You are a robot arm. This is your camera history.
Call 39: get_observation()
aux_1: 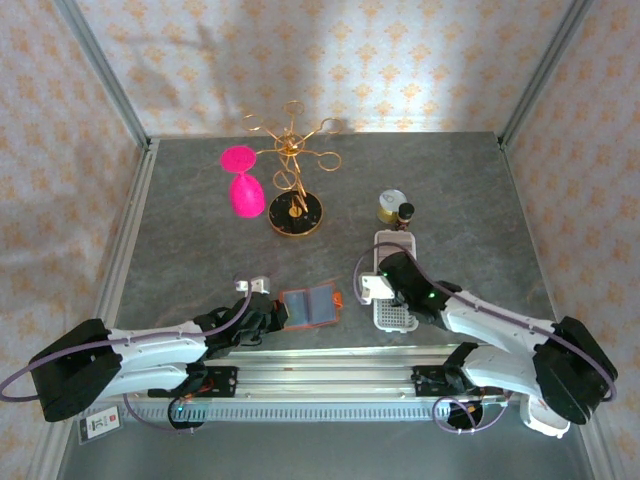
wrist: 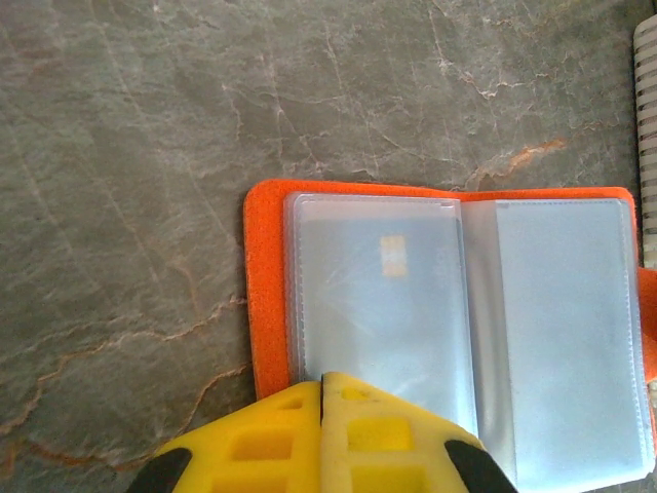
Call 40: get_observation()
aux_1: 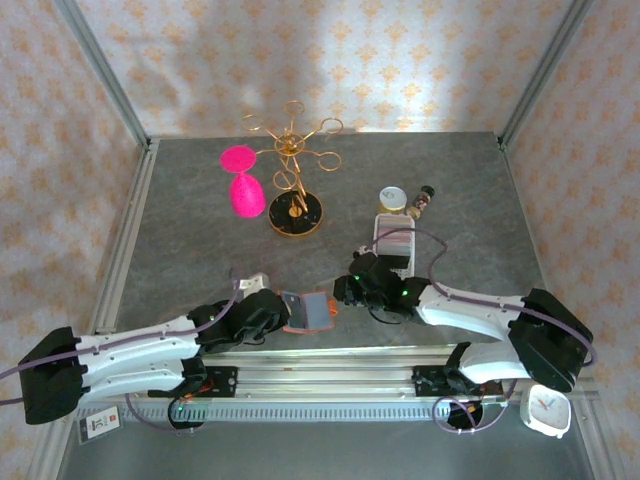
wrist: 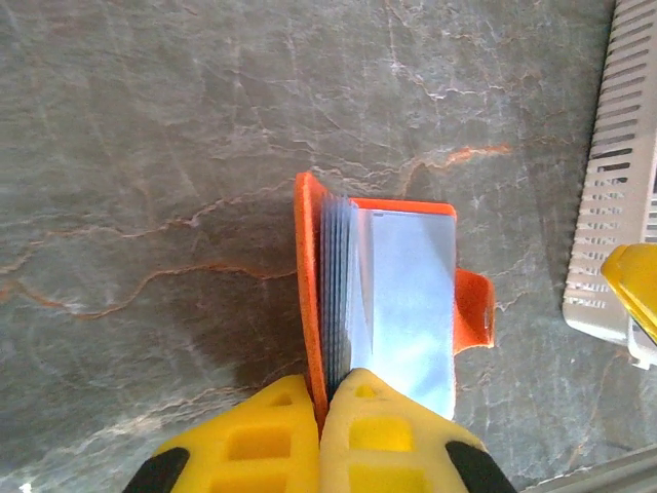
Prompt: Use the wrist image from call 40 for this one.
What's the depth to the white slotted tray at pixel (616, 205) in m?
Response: 0.241

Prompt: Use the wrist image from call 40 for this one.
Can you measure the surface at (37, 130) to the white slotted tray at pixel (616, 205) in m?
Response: 0.285

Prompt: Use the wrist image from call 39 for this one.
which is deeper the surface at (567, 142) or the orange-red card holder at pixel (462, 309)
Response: surface at (567, 142)

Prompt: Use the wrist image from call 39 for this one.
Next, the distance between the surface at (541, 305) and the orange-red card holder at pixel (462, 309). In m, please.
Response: 0.029

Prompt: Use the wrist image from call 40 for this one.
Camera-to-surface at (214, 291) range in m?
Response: 0.130

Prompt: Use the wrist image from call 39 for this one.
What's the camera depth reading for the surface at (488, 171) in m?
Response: 0.153

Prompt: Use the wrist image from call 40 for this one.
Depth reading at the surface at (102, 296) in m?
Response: 0.112

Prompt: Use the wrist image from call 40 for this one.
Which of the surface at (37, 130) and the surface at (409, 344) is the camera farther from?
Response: surface at (409, 344)

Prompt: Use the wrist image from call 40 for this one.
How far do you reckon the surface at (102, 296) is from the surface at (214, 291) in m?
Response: 0.032

